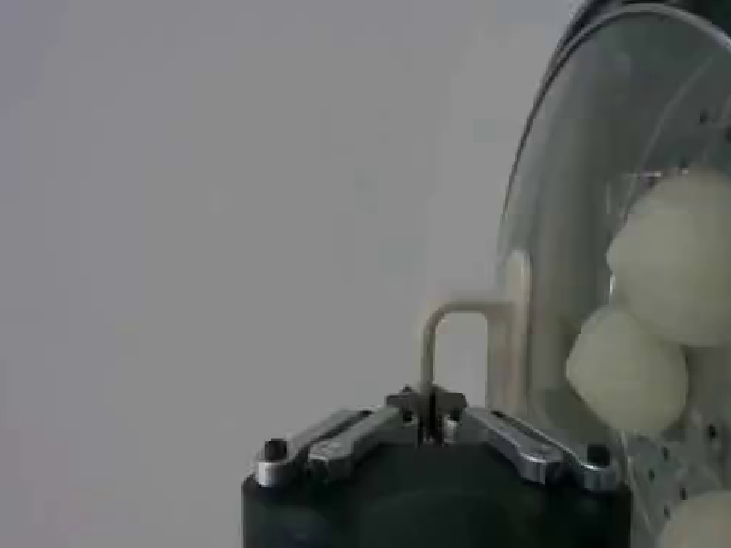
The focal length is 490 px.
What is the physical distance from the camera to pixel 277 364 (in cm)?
51.5

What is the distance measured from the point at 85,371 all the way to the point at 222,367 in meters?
0.141

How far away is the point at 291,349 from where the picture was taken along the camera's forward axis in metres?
0.514

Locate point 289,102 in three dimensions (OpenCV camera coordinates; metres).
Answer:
(-0.074, -0.171, 0.497)

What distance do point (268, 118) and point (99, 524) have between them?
45.9 cm

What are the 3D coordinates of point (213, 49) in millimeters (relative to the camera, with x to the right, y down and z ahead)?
(-150, -222, 501)

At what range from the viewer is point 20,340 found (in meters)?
0.529

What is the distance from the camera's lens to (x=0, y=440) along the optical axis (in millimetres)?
538

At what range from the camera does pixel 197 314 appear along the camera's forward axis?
1.688 feet

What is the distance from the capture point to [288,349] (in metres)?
0.514

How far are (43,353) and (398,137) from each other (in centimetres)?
42.5

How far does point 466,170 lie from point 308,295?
20.4 centimetres

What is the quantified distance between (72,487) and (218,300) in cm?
25.4

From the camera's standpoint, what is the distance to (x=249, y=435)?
0.520 meters

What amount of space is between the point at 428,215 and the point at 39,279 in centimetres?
40.1

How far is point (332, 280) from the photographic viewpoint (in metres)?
0.507

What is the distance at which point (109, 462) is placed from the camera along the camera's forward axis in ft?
1.737

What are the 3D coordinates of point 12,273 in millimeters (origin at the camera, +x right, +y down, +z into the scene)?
(-358, 0, 526)
